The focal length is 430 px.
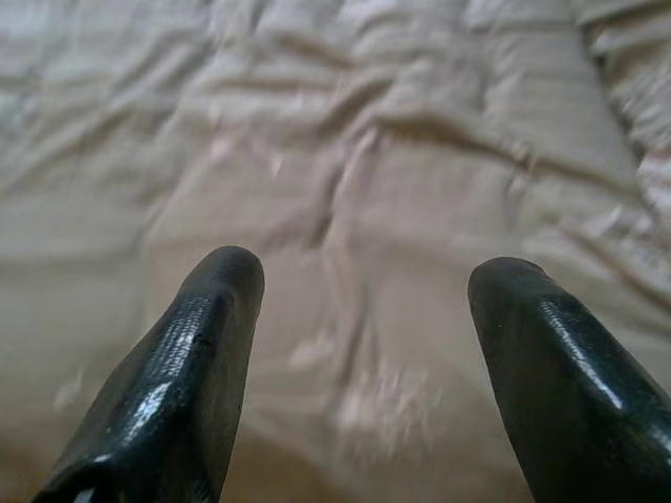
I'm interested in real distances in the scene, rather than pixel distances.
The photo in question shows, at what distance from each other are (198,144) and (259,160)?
0.06 meters

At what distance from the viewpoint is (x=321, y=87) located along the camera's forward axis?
1.279 feet

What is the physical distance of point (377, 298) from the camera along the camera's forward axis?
0.29m

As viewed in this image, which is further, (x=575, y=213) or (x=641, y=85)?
(x=641, y=85)

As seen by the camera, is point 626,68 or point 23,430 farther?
point 626,68

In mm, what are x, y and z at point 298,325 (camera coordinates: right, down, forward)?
(-27, 49, 282)

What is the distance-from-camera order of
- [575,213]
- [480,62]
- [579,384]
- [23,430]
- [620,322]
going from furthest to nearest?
[480,62]
[575,213]
[620,322]
[23,430]
[579,384]

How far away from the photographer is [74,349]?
27.1cm

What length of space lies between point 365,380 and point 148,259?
0.17 meters

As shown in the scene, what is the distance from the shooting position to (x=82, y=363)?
26.8 centimetres

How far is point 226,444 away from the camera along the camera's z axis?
2.91 inches

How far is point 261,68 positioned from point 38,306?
274mm

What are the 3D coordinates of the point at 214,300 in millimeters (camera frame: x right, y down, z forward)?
(-21, 8, 73)

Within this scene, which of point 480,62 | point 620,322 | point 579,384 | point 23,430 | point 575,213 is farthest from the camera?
point 480,62

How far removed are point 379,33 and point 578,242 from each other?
288 mm

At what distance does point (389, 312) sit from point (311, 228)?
86 mm

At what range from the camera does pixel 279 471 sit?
0.25 m

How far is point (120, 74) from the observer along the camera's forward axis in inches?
15.49

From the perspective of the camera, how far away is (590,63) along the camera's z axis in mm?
419

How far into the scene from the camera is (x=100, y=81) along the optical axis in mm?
388

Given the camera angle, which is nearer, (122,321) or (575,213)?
(122,321)

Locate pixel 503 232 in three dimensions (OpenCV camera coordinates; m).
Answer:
(0.123, -0.014, 0.318)

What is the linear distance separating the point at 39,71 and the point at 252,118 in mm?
212
